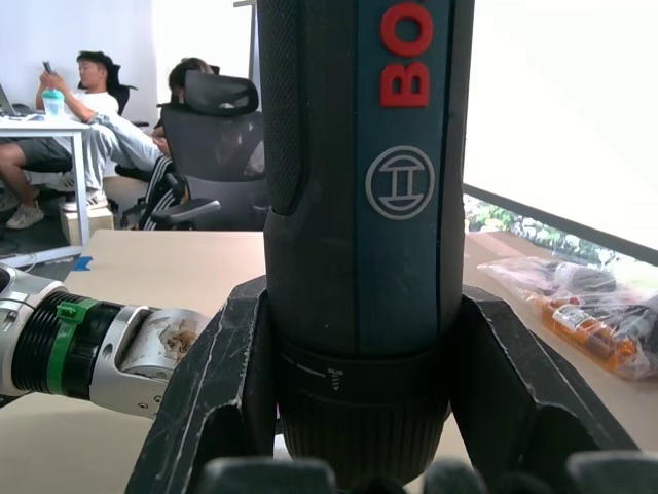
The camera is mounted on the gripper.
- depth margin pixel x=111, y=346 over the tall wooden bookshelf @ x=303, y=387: tall wooden bookshelf not found
